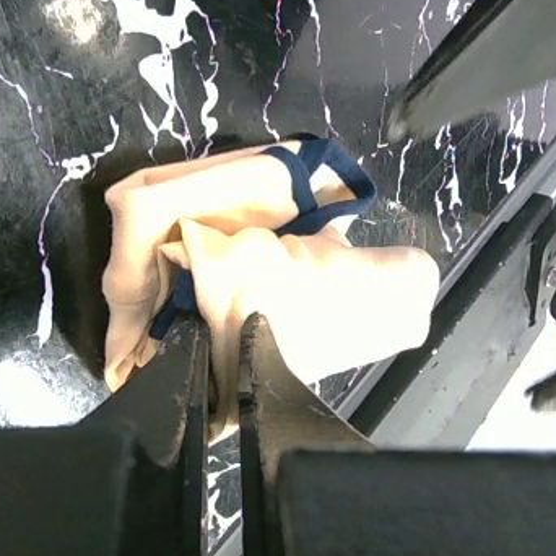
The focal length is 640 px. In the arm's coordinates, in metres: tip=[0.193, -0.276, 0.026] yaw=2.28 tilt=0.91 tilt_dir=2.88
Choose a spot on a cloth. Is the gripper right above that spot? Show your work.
Cloth: pixel (228, 236)
Spot straight below the gripper: (173, 296)
Gap right in the image ≈ -0.002 m
Gap up in the image ≈ 0.023 m
Image right, in the arm's axes = (cos(yaw), sin(yaw)) = (cos(2.28), sin(2.28)) = (-0.651, 0.759)
Image up, in the arm's axes = (-sin(yaw), cos(yaw)) = (-0.759, -0.651)
Move = gap right × image right + gap up × image up = -0.002 × (-0.651, 0.759) + 0.023 × (-0.759, -0.651) = (-0.016, -0.016) m
New position = tip + move = (0.193, -0.276) + (-0.016, -0.016) = (0.177, -0.292) m
Distance to move = √((-0.016)² + (-0.016)²) = 0.023 m
Lined up (within 0.02 m)? 0.023 ≥ 0.02, so no
